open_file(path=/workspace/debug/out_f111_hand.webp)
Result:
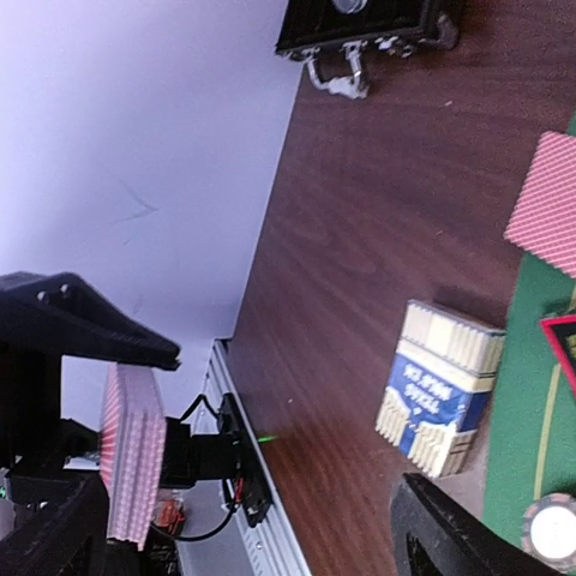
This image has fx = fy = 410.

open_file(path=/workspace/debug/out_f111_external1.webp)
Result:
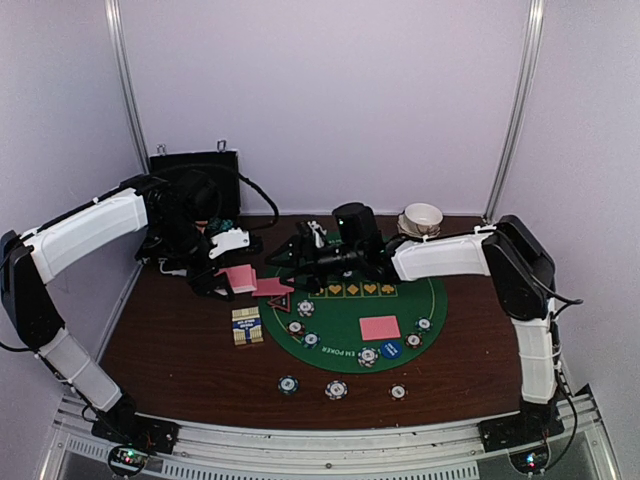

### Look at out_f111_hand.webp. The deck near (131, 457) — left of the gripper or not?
Yes

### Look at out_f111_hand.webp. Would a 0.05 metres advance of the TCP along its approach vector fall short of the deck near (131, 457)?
No

